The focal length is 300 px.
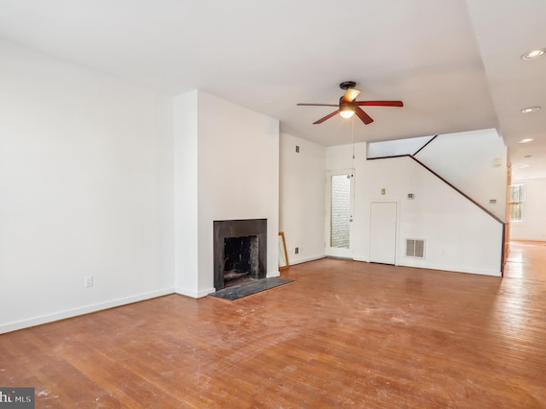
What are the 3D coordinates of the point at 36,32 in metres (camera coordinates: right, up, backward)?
(-2.26, 1.65, -2.91)

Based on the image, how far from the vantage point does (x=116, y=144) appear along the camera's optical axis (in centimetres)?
390

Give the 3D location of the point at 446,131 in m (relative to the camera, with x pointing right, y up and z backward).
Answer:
(3.59, 1.52, -6.20)

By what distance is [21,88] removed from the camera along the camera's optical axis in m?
3.16

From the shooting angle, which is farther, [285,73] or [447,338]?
[285,73]

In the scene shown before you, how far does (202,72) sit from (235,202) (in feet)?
6.53

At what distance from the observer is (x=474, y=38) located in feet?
9.20

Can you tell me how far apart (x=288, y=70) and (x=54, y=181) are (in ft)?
9.65

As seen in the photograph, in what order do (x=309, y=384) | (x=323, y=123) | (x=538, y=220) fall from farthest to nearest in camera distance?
(x=538, y=220) > (x=323, y=123) > (x=309, y=384)

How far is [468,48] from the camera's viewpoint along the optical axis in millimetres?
2988

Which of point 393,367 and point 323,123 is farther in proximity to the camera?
point 323,123

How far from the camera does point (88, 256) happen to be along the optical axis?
364 centimetres

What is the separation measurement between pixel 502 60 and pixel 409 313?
9.30 ft

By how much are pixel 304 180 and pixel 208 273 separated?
3.45 m

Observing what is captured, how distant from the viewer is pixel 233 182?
4831 mm

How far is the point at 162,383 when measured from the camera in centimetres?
220

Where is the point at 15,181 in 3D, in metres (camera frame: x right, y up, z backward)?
(-2.63, 0.23, -3.12)

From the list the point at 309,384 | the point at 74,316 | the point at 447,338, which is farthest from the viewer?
the point at 74,316

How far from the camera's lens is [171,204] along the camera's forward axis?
4535mm

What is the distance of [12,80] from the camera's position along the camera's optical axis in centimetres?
311

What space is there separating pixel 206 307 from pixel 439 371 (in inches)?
104

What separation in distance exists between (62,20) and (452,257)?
23.6 ft

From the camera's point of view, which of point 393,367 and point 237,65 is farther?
point 237,65
